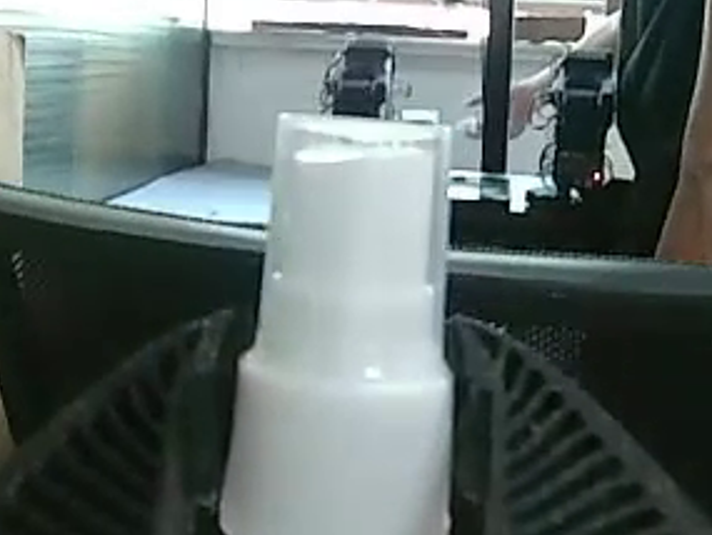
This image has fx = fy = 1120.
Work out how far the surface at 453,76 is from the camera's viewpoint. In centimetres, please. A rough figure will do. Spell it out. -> two hundred eighteen centimetres
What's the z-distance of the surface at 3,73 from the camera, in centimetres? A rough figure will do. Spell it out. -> one hundred twenty-nine centimetres
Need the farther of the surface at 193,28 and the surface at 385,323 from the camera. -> the surface at 193,28
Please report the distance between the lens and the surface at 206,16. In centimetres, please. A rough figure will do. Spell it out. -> one hundred ninety-two centimetres
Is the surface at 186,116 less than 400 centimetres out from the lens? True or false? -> true
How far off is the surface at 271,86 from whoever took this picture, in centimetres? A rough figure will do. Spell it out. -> two hundred eighteen centimetres
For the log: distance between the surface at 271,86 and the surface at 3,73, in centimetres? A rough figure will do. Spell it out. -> ninety-two centimetres
